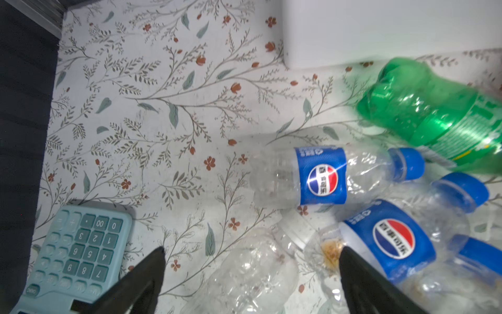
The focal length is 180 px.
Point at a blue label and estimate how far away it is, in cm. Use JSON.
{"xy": [323, 160], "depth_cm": 15.5}
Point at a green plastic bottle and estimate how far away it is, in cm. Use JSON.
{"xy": [438, 112], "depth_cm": 14.7}
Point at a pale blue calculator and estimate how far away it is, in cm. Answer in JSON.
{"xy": [75, 270], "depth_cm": 21.4}
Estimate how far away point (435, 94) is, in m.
0.148
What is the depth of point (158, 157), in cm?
25.0
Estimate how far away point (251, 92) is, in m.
0.243
